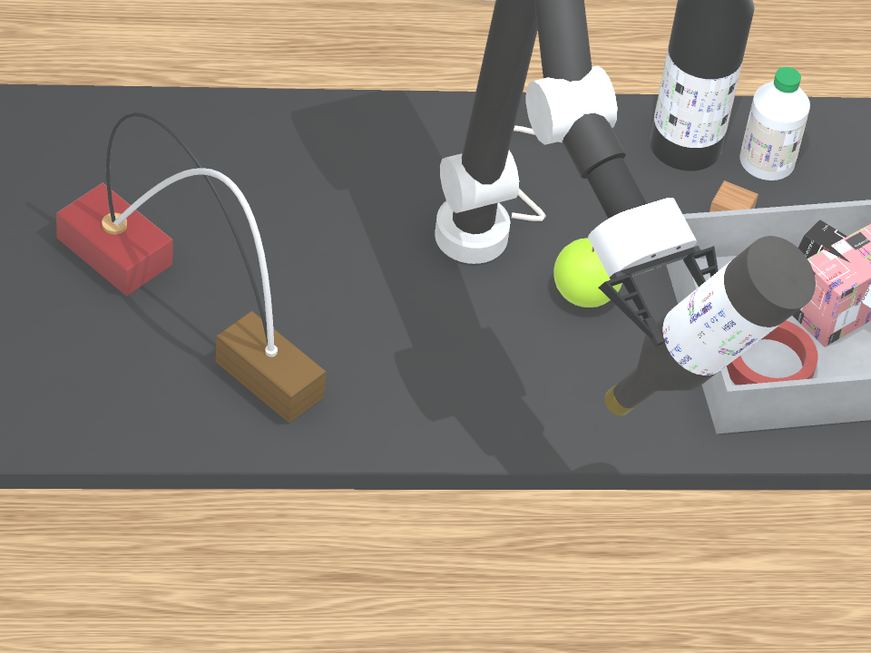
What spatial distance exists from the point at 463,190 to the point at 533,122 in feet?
1.206

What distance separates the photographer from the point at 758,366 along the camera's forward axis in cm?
328.1

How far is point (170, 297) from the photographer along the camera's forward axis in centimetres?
327.8

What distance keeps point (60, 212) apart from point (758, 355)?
806 millimetres

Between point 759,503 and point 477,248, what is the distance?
111.1 centimetres

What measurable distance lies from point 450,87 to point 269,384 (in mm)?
1703

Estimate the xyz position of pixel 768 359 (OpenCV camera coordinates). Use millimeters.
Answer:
(376, 37, 3289)

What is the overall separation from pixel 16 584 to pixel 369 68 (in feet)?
3.830

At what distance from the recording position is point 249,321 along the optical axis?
3201 millimetres

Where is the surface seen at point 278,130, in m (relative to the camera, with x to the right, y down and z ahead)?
(-0.187, -0.234, 3.459)

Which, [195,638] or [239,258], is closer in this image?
[239,258]

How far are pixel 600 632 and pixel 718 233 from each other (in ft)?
3.086

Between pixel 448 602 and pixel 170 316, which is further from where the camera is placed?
pixel 448 602

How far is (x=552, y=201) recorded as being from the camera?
342.2cm

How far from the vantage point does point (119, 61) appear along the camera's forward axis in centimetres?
476.2

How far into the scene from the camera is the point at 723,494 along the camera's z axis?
4.291 meters

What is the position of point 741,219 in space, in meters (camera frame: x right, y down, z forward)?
(0.351, -0.122, 3.338)

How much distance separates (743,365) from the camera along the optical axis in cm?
324.9

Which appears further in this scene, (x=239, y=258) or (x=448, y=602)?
(x=448, y=602)

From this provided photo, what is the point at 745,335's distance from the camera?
274.1 cm

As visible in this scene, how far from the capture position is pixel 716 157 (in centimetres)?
347.7
